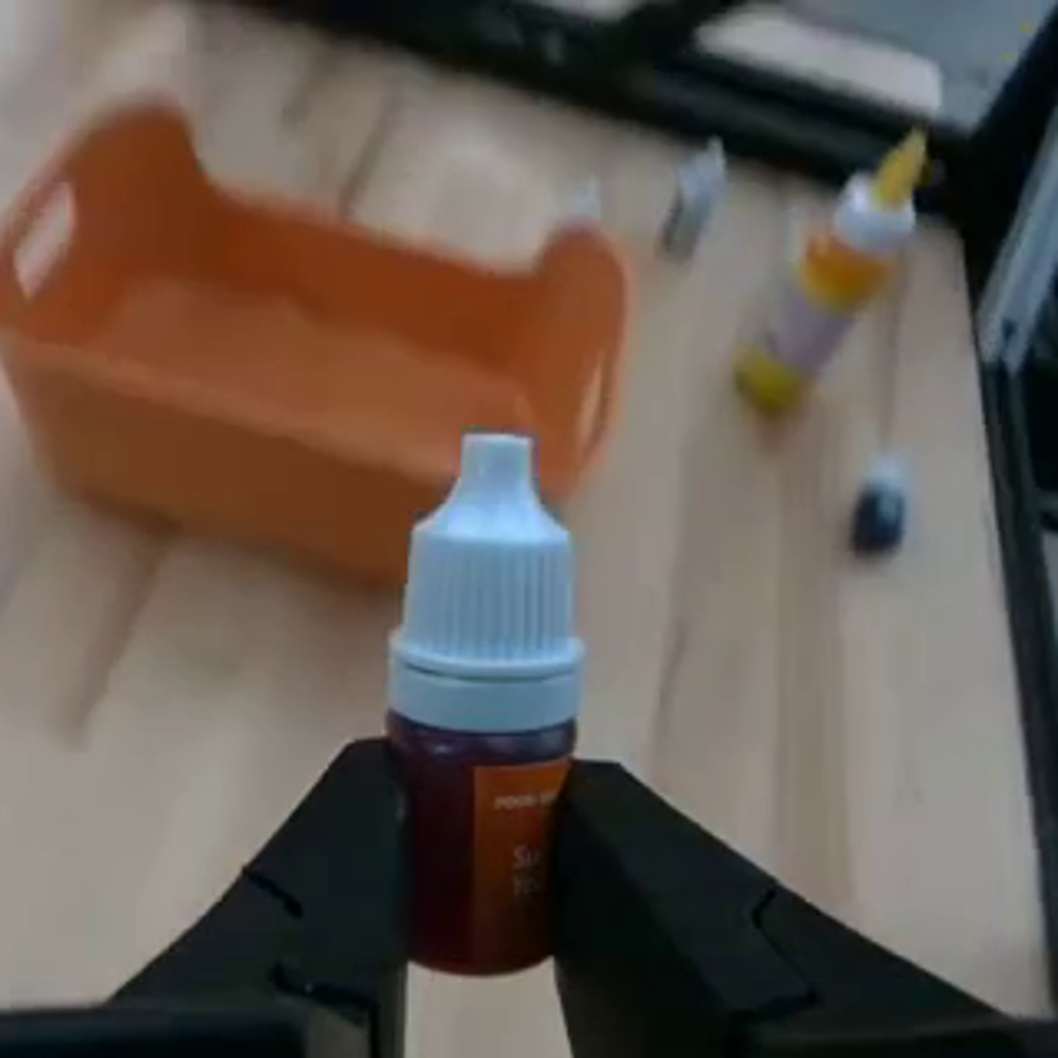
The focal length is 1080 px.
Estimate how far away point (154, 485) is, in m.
0.364
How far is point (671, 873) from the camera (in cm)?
7.6
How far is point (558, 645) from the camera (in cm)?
9.7
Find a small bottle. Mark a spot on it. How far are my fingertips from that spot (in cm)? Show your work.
Where the fingertips would meet: at (490, 794), depth ≈ 11.0 cm
Small bottle: at (482, 648), depth ≈ 9.5 cm
Ahead = object depth − fingertip depth = 9.5 − 11.0 = -1.5 cm
Right of the fingertips ≈ -0.2 cm
Down from the fingertips ≈ -1.5 cm
Total distance = √(ahead² + right² + down²) = √((-1.5)² + (-0.2)² + (-1.5)²) = 2.1 cm
